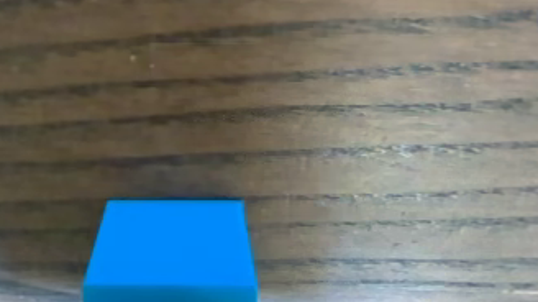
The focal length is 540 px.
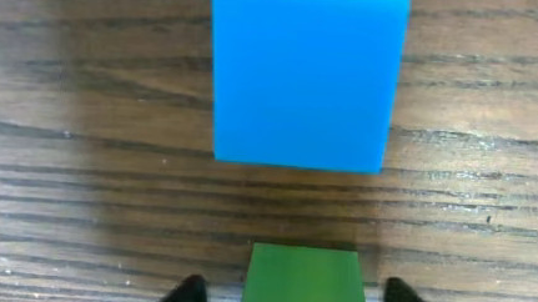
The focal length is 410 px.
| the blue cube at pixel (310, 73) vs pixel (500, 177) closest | the blue cube at pixel (310, 73) |
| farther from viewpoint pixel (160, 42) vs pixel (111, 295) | pixel (111, 295) |
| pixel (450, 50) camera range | 3.2 in |
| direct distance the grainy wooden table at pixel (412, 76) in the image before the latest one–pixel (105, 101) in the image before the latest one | 2.2 in |
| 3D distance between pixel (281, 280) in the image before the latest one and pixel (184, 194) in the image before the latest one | 1.1 in |
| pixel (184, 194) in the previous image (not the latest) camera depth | 4.0 in |
